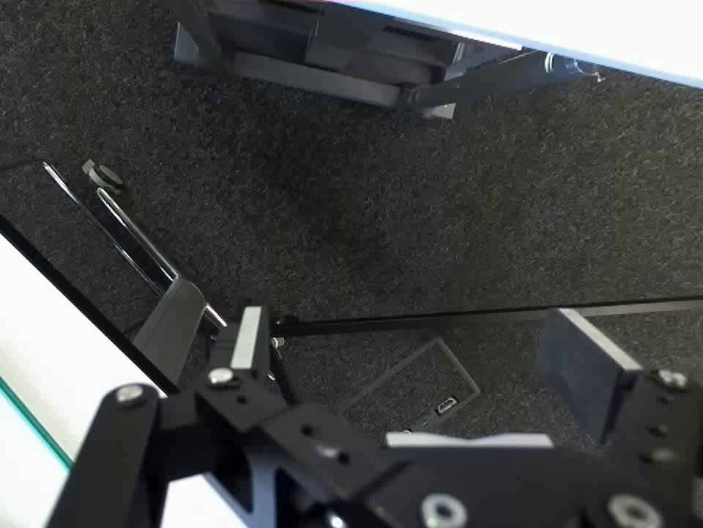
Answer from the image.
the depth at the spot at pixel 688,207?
approx. 1376 millimetres
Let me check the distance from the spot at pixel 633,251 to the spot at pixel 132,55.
approx. 1316 millimetres
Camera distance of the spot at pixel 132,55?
approx. 1055 millimetres
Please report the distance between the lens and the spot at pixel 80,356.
approx. 442 millimetres
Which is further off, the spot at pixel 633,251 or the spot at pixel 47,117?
the spot at pixel 633,251
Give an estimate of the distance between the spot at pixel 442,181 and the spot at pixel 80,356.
approx. 973 millimetres
